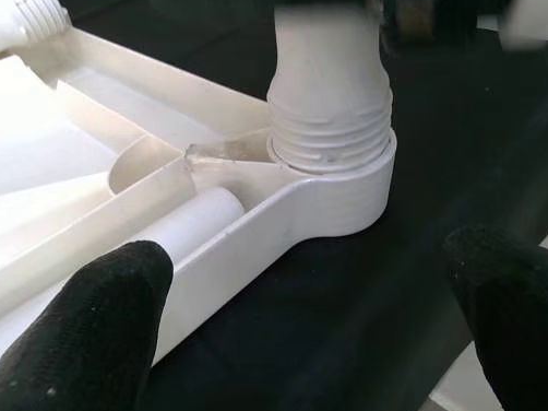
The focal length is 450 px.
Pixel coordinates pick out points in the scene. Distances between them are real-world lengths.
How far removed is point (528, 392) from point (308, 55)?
5.23 inches

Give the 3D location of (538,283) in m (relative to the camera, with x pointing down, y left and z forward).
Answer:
(0.012, -0.042, 0.071)

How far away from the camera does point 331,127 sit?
0.612 ft

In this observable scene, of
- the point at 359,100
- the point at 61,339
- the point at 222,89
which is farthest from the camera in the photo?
the point at 222,89

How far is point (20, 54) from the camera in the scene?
35.5 centimetres

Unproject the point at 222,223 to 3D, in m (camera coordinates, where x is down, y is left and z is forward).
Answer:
(0.008, 0.024, 0.207)

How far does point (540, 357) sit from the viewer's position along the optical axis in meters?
0.070

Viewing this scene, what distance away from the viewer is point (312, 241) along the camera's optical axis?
0.231 metres

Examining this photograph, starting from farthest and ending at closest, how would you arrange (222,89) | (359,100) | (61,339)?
(222,89) > (359,100) > (61,339)

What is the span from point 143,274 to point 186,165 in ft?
0.477

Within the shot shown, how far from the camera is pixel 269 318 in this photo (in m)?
0.201

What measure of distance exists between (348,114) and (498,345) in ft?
0.399

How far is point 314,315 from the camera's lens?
0.200 m

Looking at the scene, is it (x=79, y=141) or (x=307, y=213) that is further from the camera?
(x=79, y=141)

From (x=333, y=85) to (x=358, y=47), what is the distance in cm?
1.7

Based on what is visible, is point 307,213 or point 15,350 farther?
point 307,213

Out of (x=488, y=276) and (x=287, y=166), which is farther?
(x=287, y=166)

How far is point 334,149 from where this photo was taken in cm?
19.3

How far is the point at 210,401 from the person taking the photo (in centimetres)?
17.6

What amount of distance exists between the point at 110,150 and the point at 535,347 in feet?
0.918

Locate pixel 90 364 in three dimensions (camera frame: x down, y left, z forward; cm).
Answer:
(2.3, 2.6, 6.4)

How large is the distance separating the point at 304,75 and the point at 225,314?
10.9 cm

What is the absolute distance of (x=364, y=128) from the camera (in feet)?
0.622
